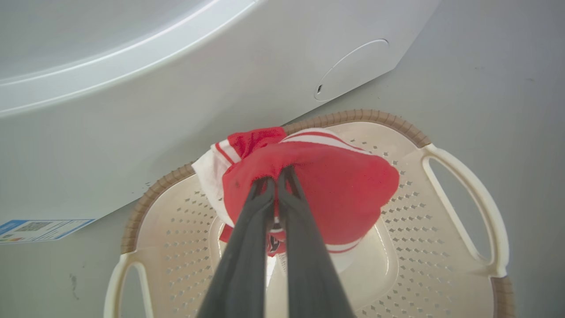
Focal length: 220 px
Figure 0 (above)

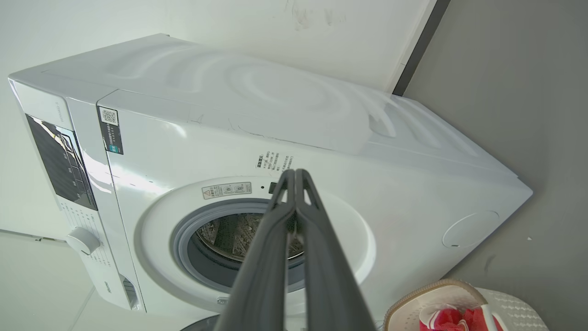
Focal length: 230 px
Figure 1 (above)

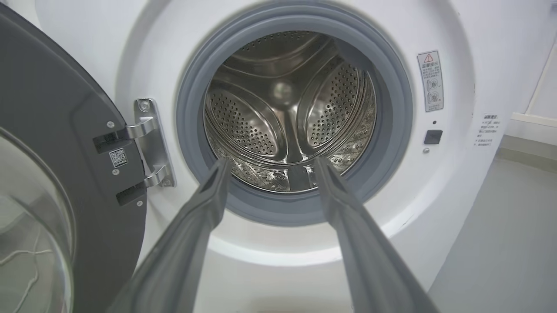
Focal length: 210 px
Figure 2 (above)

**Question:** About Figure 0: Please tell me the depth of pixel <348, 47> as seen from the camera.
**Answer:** I'd estimate 23.2 cm.

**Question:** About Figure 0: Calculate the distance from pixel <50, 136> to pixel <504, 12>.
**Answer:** About 73.3 cm apart.

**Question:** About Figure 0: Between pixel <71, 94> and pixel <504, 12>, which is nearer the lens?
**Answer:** Pixel <71, 94>, I think.

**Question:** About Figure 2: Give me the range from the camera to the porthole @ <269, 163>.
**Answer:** Looks like 76.3 cm.

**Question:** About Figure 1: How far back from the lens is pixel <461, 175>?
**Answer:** It's 36.8 cm away.

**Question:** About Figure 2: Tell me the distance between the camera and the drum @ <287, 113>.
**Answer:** That's 69.2 cm.

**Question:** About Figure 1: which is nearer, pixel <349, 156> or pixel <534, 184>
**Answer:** It's pixel <349, 156>.

